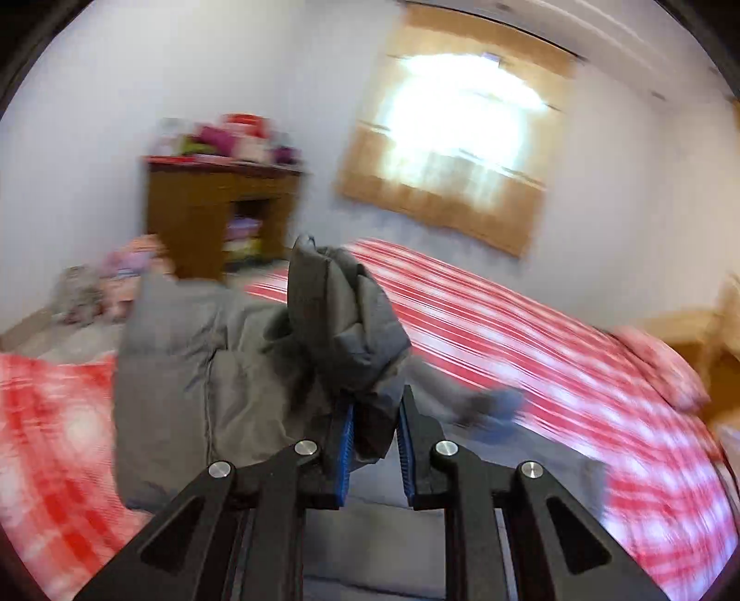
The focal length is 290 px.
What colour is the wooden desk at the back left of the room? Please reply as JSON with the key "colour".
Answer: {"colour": "brown"}
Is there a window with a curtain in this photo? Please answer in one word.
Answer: Yes
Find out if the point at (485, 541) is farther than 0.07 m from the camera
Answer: No.
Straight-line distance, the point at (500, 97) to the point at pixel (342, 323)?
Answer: roughly 2.21 m
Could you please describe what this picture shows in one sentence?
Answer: A black two-jawed gripper holds up part of a dark grey garment or cloth above a bed with patterned bedding, in a room with pale walls, a wooden desk and a bright, curtained window.
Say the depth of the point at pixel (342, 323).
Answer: 0.10 m.
